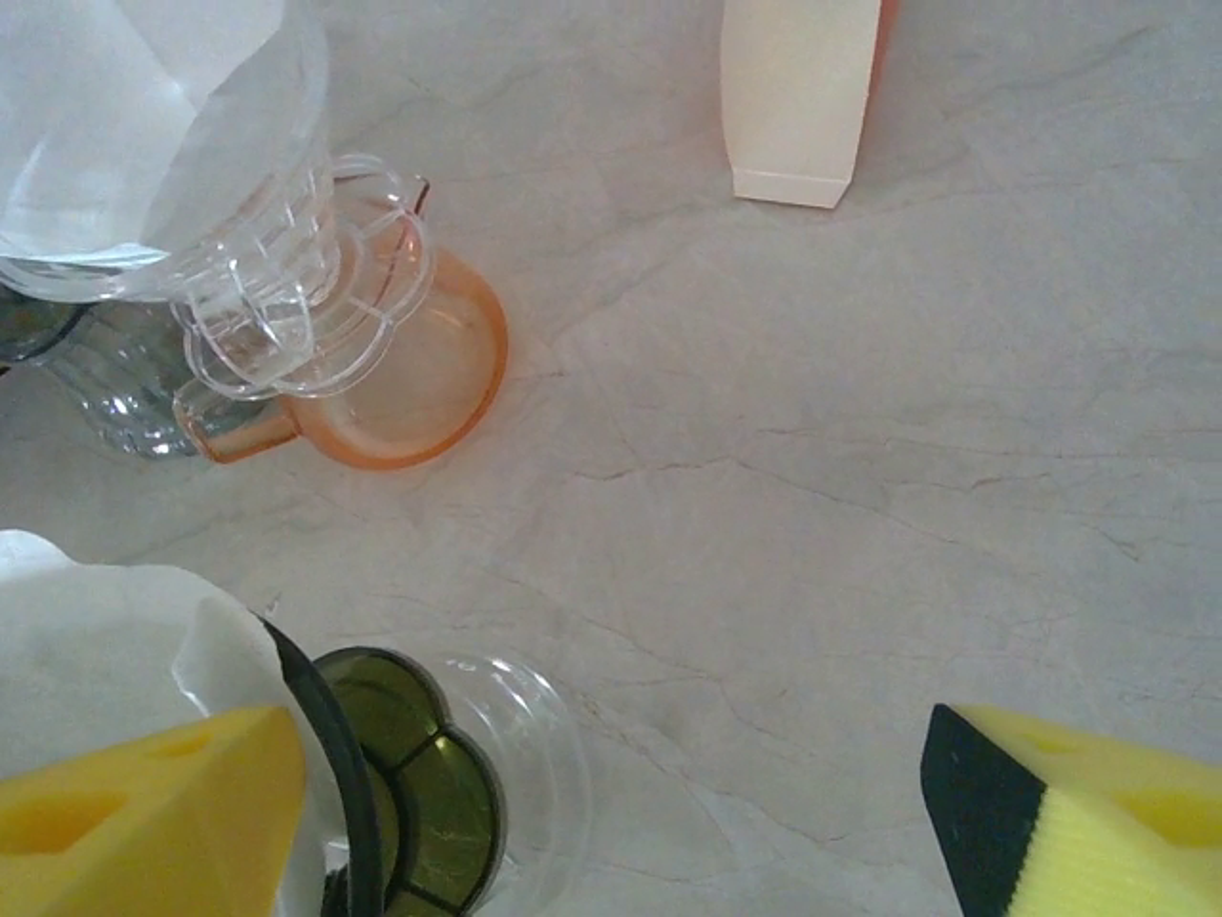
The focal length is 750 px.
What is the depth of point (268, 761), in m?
0.09
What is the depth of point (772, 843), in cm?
25.6
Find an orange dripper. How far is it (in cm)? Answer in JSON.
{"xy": [392, 363], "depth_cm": 34.9}
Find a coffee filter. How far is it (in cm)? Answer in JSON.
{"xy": [96, 640], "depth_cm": 12.6}
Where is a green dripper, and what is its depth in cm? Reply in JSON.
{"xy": [409, 793], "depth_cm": 18.6}
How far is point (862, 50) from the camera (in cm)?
28.0
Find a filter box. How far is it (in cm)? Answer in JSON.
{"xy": [804, 96], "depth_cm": 29.9}
